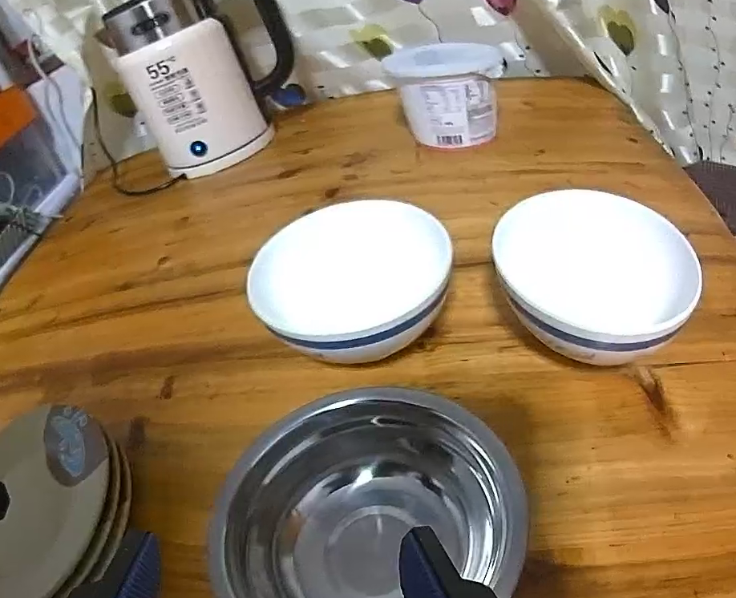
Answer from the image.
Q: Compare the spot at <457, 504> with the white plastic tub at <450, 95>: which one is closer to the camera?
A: The spot at <457, 504>
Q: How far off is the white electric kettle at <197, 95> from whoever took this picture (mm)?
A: ~501 mm
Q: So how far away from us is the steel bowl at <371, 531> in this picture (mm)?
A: ~205 mm
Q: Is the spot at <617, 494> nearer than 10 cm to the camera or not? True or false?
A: False
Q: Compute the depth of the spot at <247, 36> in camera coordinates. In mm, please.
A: ~553 mm
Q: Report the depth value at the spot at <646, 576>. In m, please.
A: ~0.166 m
